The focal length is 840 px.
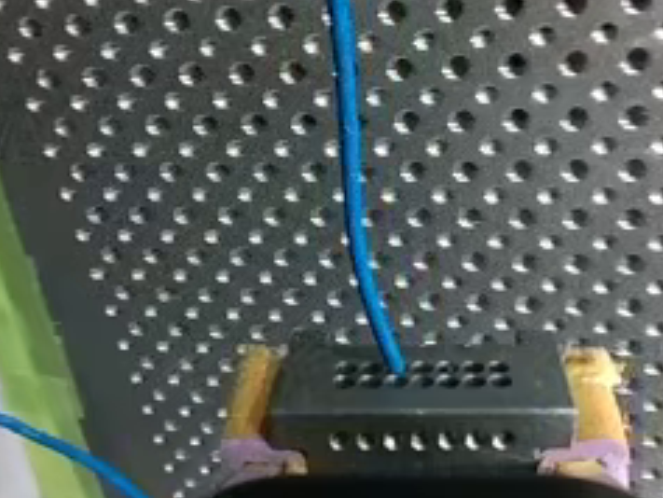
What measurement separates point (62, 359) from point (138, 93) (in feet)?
0.514

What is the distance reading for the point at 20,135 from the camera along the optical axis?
358 mm

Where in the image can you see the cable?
(351,149)

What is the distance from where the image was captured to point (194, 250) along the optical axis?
1.210ft

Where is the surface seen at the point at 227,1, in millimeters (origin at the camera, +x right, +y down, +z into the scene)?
(-36, -87, 301)

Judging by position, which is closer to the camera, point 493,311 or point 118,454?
point 493,311

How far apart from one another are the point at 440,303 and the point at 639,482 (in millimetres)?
125

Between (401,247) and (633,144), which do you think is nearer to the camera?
(633,144)

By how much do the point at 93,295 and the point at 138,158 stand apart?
8.1 cm

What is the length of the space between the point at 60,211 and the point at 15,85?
0.185 feet

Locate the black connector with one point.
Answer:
(421, 423)

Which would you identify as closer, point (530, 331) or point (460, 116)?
point (460, 116)

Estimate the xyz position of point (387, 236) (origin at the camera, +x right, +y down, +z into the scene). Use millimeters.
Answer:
(22, -5, 334)

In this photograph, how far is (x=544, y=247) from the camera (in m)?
0.317

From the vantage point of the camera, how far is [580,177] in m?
0.299

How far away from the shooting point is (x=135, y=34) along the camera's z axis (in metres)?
0.319

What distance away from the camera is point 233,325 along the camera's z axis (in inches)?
15.06

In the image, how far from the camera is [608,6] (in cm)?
26.5

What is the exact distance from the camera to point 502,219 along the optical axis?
315 millimetres
